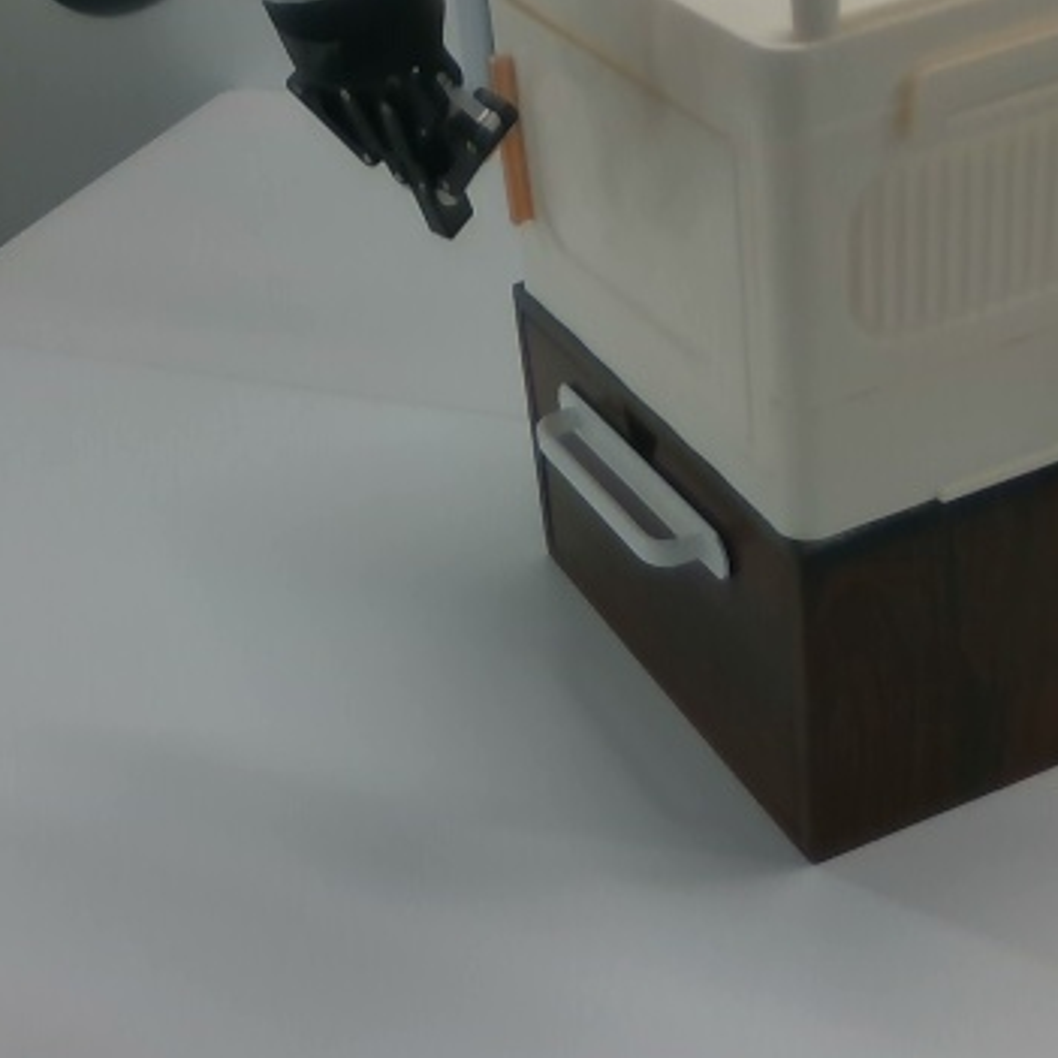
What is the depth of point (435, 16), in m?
0.80
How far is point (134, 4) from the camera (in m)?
0.67
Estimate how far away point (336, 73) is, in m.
0.79
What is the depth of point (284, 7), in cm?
77.5
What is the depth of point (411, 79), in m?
0.81
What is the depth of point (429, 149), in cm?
85.8
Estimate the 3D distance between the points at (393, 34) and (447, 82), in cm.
4.3
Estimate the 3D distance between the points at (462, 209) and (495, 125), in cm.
8.6
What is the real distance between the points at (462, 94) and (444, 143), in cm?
5.9
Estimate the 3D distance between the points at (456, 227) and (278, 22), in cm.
15.7
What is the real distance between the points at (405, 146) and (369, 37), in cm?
7.8
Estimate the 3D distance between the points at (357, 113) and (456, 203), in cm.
7.5
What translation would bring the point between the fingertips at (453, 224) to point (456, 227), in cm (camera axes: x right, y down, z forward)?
0.2, 0.4, -1.5
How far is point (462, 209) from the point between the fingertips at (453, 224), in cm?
2.1
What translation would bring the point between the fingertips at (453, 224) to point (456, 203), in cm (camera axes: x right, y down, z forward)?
0.1, -0.6, -2.6
